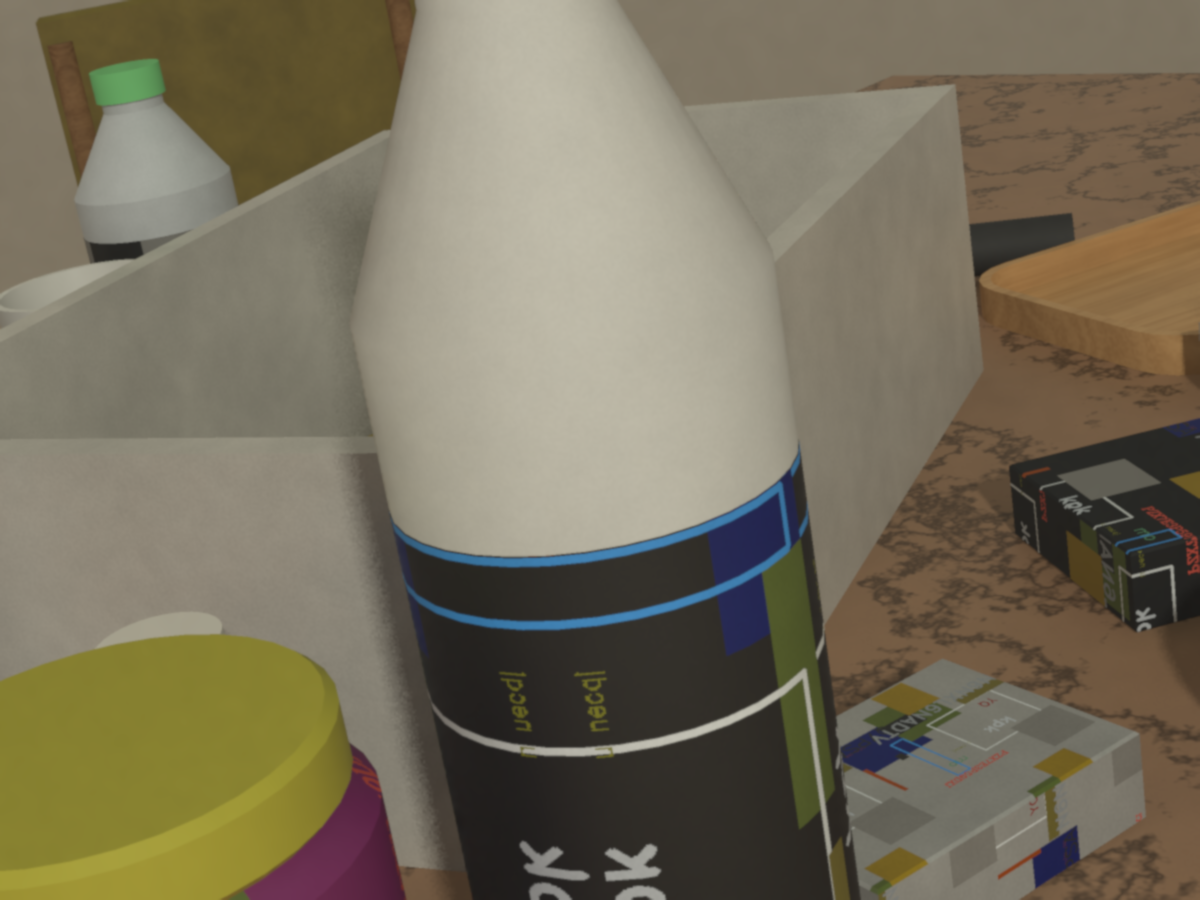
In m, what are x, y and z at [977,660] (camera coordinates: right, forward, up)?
(0.112, 0.588, -0.062)

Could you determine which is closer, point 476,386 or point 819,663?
point 476,386

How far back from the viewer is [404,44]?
7.498ft

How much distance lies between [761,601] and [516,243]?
0.077 meters

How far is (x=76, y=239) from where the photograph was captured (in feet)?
11.721

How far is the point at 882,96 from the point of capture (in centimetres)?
78.2

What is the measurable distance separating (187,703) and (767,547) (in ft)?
0.334

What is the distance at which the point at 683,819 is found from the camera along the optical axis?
0.347m

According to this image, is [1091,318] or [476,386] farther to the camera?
[1091,318]

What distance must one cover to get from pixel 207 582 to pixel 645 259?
0.781ft

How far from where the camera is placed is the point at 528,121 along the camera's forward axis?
1.044 ft

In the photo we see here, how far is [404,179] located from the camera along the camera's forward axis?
0.329m

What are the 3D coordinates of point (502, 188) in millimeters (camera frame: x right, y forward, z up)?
(-16, 318, 42)

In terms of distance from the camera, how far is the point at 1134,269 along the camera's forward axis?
35.68 inches

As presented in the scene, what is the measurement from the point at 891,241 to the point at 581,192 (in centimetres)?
39.5

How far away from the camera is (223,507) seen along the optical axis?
1.667 ft

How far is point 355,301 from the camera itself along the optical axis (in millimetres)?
346

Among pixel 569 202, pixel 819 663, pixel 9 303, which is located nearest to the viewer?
pixel 569 202

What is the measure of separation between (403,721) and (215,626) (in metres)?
0.073

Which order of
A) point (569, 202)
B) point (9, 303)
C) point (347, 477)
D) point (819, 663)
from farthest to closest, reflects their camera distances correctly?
point (9, 303)
point (347, 477)
point (819, 663)
point (569, 202)

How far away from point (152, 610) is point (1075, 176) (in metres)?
0.702

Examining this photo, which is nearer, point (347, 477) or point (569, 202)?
point (569, 202)

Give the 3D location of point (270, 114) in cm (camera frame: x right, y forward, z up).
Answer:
(-37.9, 228.1, 38.6)
